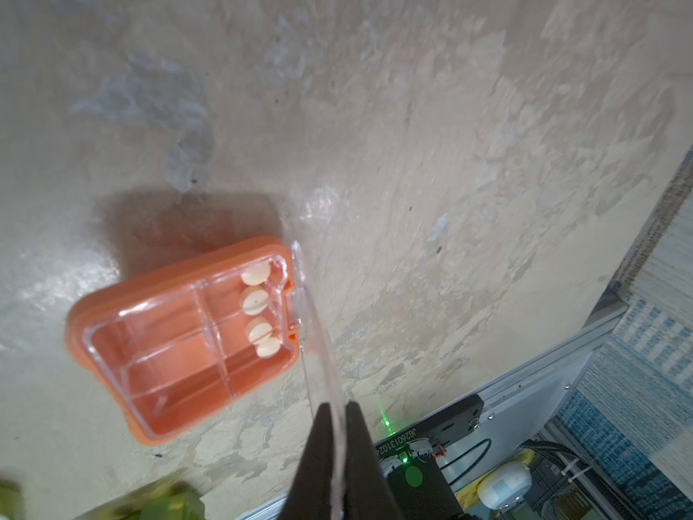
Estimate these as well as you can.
How far is the point at x=209, y=43 from the point at x=333, y=463? Measure in cm.
10.8 cm
does the camera sit more than 10 cm from the point at x=676, y=325
Answer yes or no.
yes
Is the point at x=209, y=43 less than 3.3 cm from the camera? Answer yes or no.
no
Who's farther from the camera here, the point at x=333, y=463 or the point at x=159, y=230?
the point at x=159, y=230
How much distance separates the camera from the point at x=460, y=30? Measure in cm.
10.7 cm
